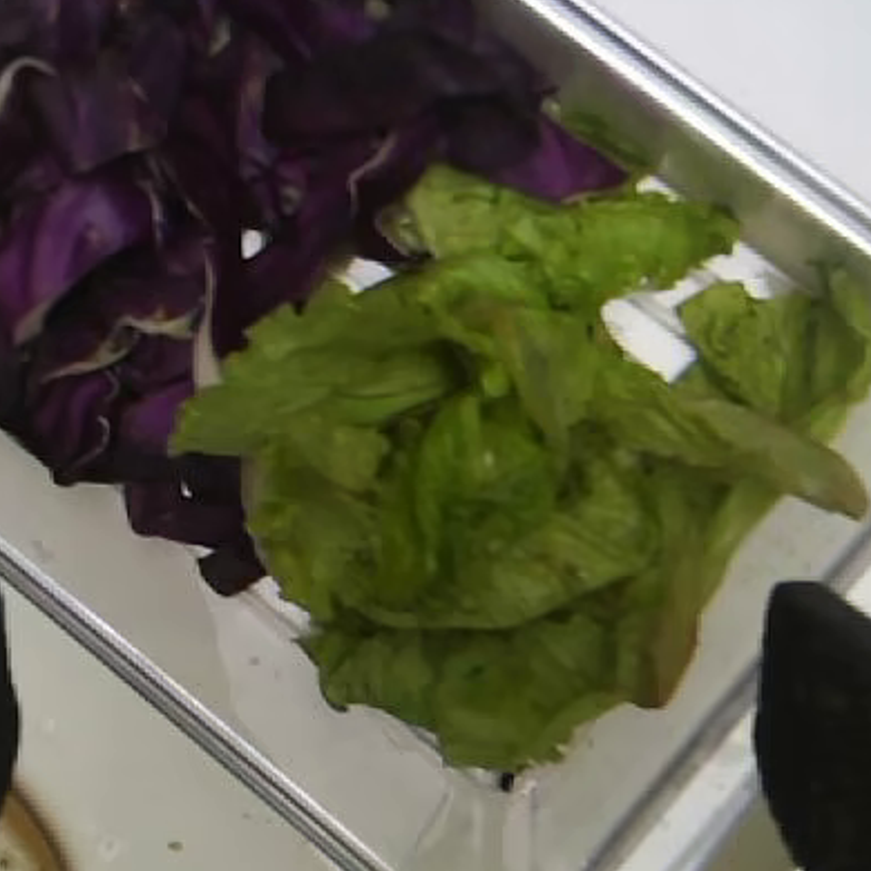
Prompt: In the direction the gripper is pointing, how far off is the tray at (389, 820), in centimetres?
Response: 8.0 centimetres

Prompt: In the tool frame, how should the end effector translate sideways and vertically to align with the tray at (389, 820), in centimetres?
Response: right by 0.1 centimetres / down by 10.0 centimetres

